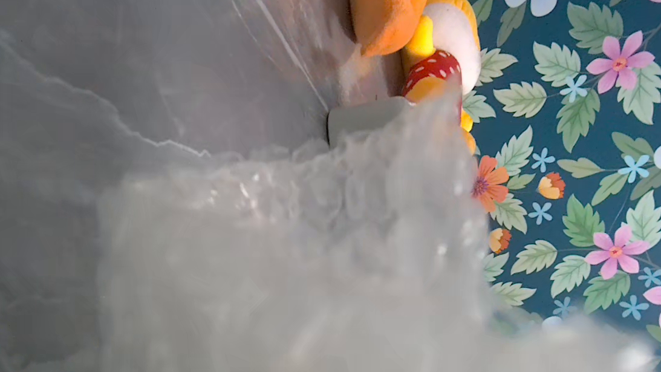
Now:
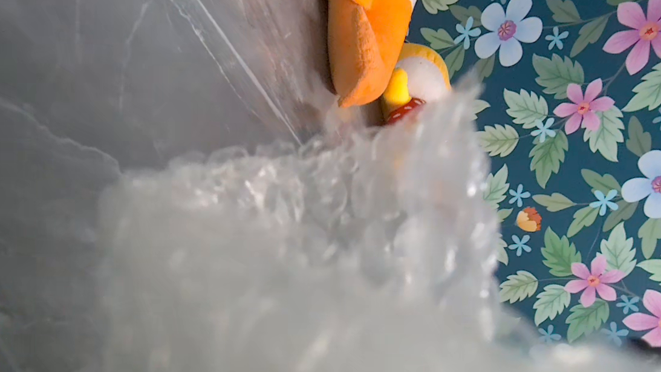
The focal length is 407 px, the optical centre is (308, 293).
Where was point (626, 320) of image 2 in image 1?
[647, 294]
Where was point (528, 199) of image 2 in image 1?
[553, 164]
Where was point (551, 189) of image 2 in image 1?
[577, 154]
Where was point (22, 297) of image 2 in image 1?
[6, 270]
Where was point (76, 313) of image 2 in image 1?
[71, 288]
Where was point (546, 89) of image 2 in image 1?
[580, 42]
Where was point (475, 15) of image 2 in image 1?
out of view
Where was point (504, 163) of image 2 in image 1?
[528, 124]
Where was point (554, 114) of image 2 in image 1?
[587, 70]
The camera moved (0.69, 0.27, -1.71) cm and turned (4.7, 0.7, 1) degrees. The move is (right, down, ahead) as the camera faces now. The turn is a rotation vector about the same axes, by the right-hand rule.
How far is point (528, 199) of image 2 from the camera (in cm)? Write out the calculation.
Match in image 1: (553, 164)
Lens distortion: small, but non-square pixels can throw off triangulation
Depth by eye ≈ 64.1 cm
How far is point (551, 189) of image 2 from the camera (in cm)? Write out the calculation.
Match in image 1: (577, 154)
Lens distortion: small, but non-square pixels can throw off triangulation
Depth by eye ≈ 62.6 cm
